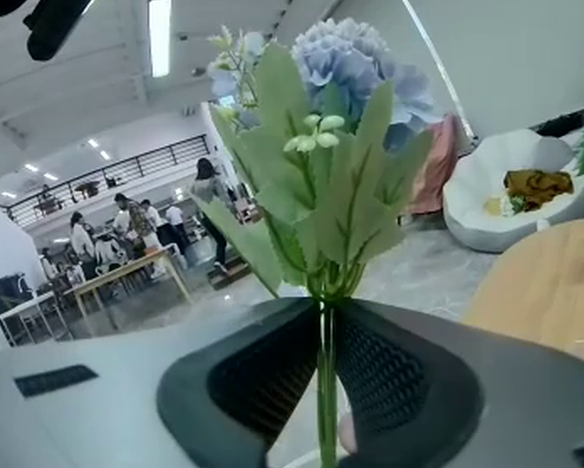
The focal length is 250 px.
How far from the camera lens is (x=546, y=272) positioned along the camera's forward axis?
0.379 metres

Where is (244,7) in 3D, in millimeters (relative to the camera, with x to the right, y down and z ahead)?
(-641, -2513, 2171)

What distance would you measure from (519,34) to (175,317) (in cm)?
413.8

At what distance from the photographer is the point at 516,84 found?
121.5 cm

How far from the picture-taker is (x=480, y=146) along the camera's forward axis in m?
1.452

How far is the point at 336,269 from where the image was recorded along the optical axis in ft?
0.375

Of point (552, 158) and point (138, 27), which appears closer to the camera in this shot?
point (552, 158)

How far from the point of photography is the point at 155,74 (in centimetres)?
233.4

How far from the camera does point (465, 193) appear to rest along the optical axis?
1.430m

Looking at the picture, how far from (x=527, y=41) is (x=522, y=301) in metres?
1.946

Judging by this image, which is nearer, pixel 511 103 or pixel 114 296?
pixel 511 103

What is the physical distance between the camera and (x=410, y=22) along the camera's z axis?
63.43 inches

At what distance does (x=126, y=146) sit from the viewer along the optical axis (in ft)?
14.438

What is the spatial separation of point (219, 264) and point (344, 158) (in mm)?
3620

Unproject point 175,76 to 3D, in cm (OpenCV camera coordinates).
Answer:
(-172.2, -211.9, 301.5)

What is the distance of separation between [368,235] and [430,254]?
1.782 m
